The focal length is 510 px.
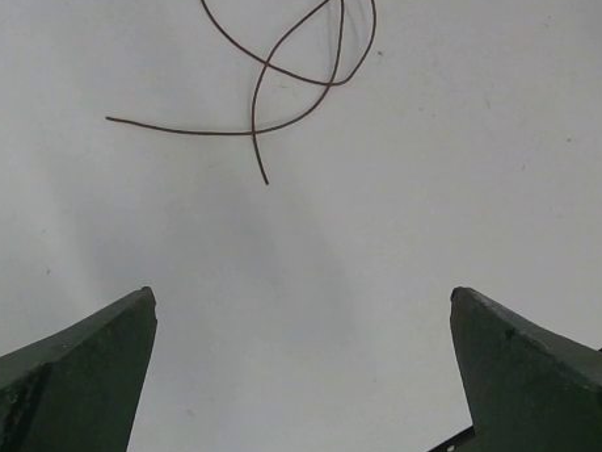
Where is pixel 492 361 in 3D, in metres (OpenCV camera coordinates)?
(0.044, 0.031, 0.115)

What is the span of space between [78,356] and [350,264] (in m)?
0.249

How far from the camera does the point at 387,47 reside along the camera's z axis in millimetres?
352

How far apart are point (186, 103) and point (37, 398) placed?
27.7cm

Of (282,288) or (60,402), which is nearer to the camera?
(60,402)

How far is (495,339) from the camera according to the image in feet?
0.373

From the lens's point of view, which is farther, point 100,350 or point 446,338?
point 446,338

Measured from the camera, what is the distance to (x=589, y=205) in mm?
353

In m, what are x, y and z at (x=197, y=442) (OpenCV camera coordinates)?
(-0.065, 0.136, 0.318)

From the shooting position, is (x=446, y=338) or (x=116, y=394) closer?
(x=116, y=394)

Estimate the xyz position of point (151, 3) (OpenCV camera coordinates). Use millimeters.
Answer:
(-99, -146, 341)

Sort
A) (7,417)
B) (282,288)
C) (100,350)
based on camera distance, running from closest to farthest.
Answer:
(7,417)
(100,350)
(282,288)

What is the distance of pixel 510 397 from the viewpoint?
0.105 meters

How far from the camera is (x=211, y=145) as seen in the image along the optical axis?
336mm

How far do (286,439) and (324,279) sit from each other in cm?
10.5

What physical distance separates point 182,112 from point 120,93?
0.137ft

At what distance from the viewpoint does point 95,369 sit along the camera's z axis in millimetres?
107

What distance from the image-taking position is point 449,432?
0.332 metres

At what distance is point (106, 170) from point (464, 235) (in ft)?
0.784

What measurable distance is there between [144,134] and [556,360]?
29.5 centimetres

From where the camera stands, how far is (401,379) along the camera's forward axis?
333 mm

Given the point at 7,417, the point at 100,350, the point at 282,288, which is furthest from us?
the point at 282,288

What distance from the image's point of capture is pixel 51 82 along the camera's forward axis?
13.02 inches
